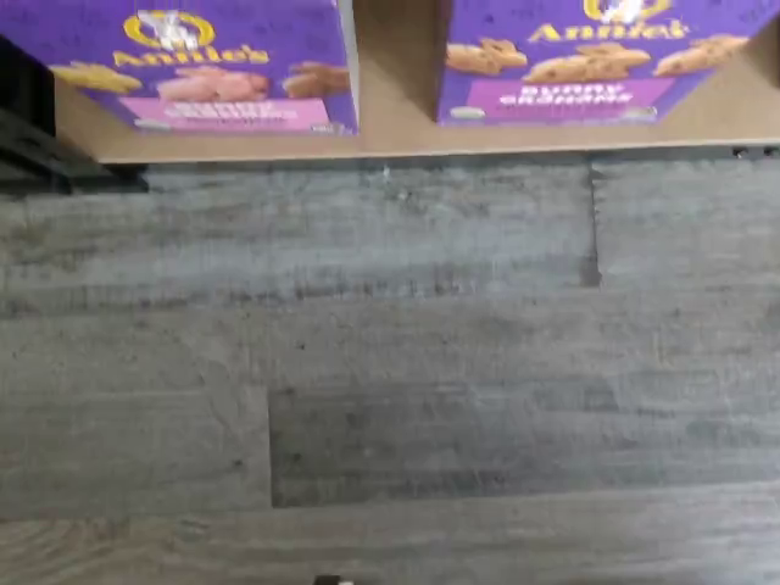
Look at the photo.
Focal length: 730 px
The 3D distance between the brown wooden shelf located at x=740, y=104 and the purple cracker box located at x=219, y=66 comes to 0.32 m.
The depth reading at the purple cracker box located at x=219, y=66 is 0.33 m.
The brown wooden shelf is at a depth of 0.46 m.
